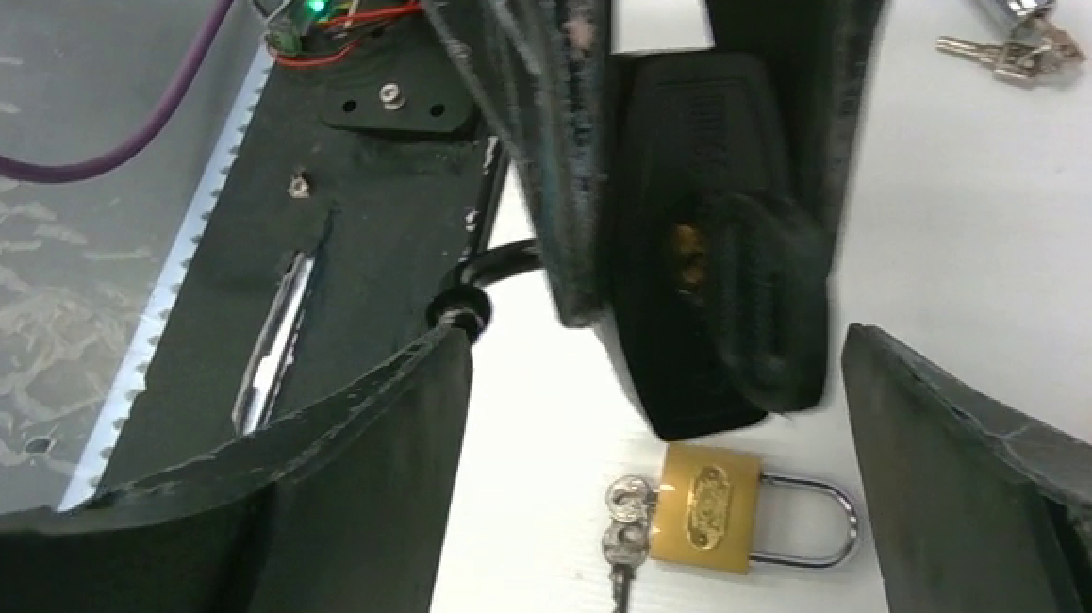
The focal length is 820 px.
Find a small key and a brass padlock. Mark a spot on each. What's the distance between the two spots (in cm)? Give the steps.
Small key: at (627, 530), depth: about 26.7 cm
Brass padlock: at (706, 510), depth: about 25.6 cm
Difference across the image: about 2.7 cm
Depth difference = 26.7 - 25.6 = 1.1 cm
Total distance = sqrt(difference across the image^2 + depth difference^2) = sqrt(2.7^2 + 1.1^2) = 2.9 cm
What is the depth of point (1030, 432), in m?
0.095
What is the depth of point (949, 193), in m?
0.305
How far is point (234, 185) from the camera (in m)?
0.342
